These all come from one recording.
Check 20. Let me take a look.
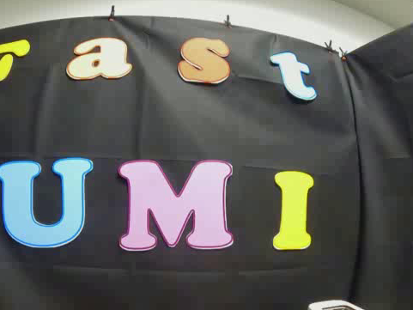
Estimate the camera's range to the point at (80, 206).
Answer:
79.4 cm
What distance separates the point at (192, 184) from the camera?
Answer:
90.4 cm
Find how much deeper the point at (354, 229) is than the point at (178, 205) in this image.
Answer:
15.8 cm
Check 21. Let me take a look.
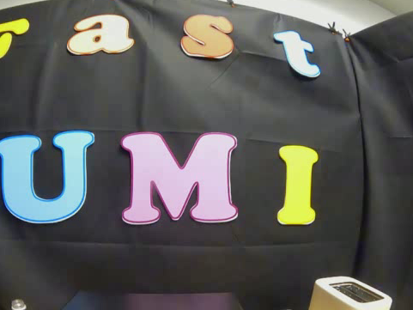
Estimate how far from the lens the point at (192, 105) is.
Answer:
94.0 cm
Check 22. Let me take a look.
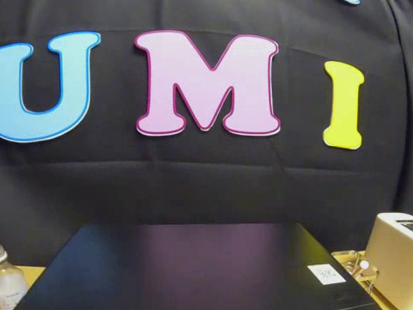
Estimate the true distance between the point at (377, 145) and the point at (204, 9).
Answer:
72.0 cm
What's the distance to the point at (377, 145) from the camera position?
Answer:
85.0 cm
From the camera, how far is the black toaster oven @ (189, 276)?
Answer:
24.1 cm
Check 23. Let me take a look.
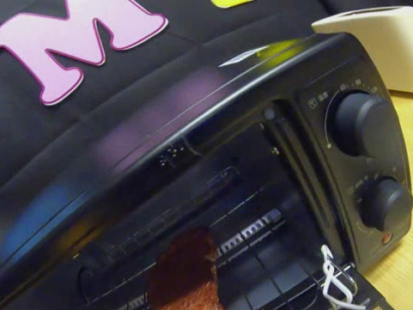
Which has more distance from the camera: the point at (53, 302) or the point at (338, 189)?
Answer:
the point at (53, 302)
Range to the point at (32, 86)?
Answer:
54.9 cm
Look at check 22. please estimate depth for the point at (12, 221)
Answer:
58.4 cm
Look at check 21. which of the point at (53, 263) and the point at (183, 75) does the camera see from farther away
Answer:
the point at (183, 75)
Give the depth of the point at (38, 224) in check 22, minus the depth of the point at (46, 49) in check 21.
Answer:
-25.7 cm
